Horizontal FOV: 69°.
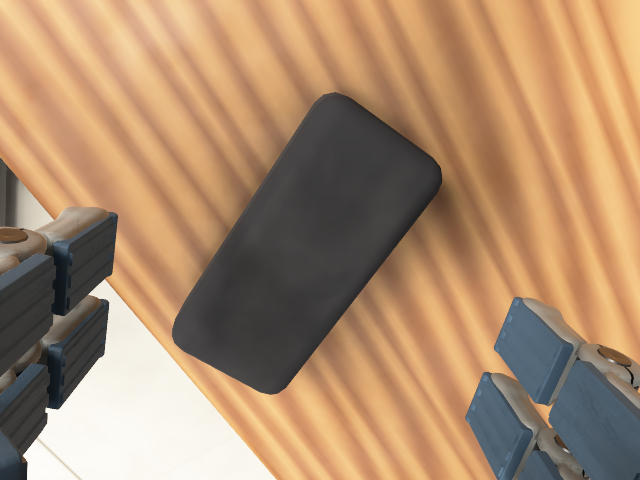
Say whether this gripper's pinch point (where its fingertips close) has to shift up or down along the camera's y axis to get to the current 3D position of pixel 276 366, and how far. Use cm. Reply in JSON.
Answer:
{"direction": "down", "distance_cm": 2.9}

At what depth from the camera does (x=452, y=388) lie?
259 millimetres

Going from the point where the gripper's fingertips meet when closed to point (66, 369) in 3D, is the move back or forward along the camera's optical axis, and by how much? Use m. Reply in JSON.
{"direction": "back", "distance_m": 0.026}

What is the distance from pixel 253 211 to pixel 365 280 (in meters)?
0.054

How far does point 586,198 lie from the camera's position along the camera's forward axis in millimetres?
224

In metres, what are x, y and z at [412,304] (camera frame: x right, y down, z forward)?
(0.048, 0.033, 0.241)

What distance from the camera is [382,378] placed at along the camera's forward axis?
0.837 ft

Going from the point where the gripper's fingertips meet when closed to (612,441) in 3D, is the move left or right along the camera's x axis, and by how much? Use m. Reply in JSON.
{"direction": "right", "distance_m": 0.065}

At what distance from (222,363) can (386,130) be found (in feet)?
0.392

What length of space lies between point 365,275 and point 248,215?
0.175 ft

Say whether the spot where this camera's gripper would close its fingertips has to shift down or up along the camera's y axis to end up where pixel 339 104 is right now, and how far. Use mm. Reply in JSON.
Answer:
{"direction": "up", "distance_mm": 76}

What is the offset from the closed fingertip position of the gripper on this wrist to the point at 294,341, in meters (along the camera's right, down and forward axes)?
(-0.007, 0.017, 0.054)

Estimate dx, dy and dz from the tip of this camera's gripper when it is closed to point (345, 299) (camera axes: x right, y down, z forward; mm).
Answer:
(15, -2, 49)

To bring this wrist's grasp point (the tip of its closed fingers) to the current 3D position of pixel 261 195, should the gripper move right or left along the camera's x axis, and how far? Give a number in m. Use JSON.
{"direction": "left", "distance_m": 0.019}

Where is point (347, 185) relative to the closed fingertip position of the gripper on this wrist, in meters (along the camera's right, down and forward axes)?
(0.014, -0.047, 0.032)

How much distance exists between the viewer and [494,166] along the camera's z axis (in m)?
0.218

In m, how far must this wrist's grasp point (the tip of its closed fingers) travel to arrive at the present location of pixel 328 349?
0.107

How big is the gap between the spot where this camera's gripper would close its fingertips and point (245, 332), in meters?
0.060

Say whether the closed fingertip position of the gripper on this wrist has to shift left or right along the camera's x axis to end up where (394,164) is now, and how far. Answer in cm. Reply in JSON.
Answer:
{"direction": "right", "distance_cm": 3.2}

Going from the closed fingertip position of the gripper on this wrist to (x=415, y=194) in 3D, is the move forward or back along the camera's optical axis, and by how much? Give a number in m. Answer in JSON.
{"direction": "forward", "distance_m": 0.034}
